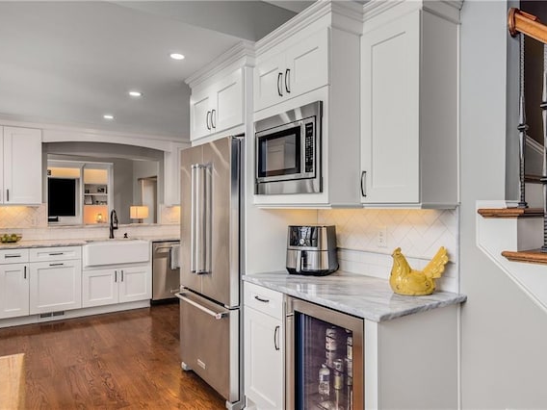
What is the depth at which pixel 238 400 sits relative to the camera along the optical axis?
2776mm

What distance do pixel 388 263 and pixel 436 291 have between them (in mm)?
390

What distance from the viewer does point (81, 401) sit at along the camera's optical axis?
2.92 m

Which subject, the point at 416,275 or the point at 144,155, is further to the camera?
the point at 144,155

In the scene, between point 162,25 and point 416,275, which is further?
point 162,25

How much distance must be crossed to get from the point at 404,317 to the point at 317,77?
1.32m

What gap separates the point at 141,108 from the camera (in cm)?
460

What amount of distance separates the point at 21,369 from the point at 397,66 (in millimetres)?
3806

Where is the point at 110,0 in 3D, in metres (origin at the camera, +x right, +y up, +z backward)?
(-0.90, 1.13, -2.27)

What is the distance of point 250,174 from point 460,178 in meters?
1.33

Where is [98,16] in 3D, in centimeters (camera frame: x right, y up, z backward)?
(-103, 111, -243)

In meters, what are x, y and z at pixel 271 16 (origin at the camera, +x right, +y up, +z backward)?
(-0.02, 1.31, -2.83)

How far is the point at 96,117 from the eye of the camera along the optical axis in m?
5.22

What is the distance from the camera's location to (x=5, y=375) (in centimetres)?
344

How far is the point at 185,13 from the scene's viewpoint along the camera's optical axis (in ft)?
8.20

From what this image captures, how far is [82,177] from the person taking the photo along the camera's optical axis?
19.3 ft

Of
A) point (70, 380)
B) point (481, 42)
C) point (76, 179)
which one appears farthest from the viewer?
point (76, 179)

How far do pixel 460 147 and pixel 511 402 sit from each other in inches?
49.8

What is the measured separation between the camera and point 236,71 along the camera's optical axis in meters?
2.86

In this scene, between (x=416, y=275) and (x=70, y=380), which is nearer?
(x=416, y=275)

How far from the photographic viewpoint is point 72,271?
201 inches

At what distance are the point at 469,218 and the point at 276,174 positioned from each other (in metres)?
1.13

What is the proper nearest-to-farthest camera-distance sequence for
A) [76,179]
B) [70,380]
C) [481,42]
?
[481,42], [70,380], [76,179]
